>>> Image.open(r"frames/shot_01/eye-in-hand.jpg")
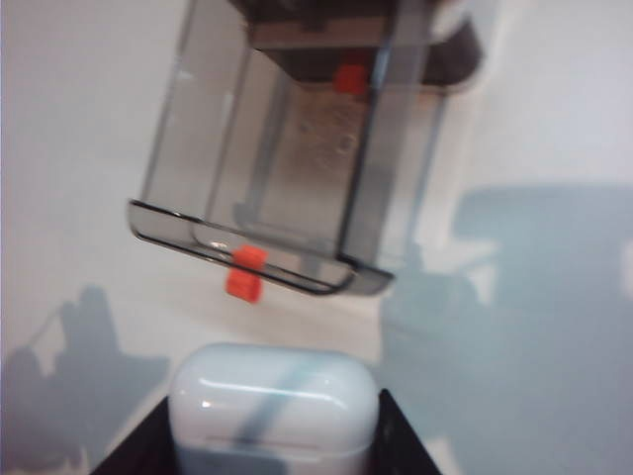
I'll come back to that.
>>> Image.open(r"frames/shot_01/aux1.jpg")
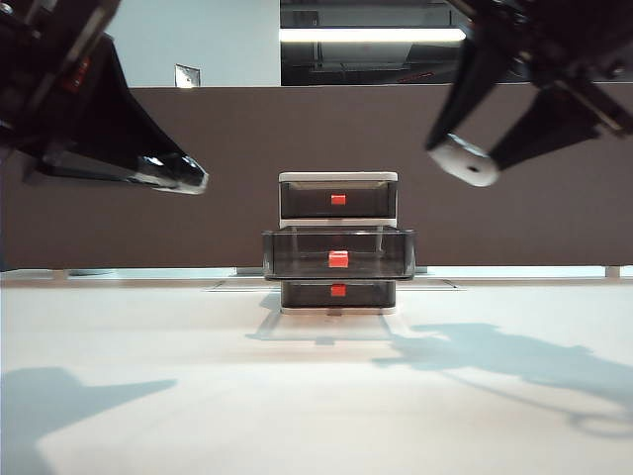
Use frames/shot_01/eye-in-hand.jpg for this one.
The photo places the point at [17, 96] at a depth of 50.9 cm.
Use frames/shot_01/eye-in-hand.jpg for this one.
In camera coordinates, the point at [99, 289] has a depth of 37.6 cm.
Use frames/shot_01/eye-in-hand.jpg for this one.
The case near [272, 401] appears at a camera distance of 8.4 cm.
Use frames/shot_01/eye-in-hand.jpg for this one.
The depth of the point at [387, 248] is 25.7 cm.
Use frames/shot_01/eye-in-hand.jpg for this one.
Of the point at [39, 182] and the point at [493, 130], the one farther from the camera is the point at [39, 182].
